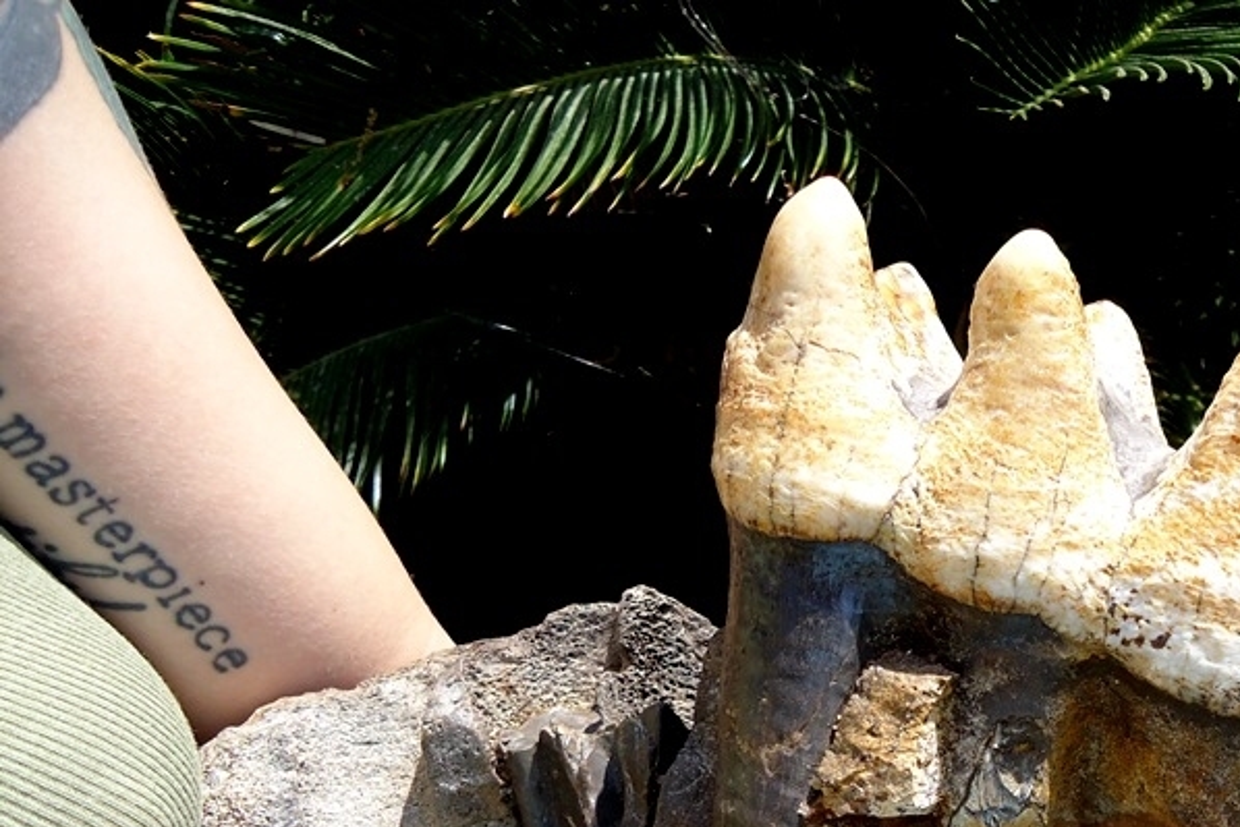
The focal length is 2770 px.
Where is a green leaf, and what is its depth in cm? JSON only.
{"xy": [562, 148], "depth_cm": 84.3}
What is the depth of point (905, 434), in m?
0.54
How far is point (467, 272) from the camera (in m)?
0.99
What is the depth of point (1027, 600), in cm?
53.2
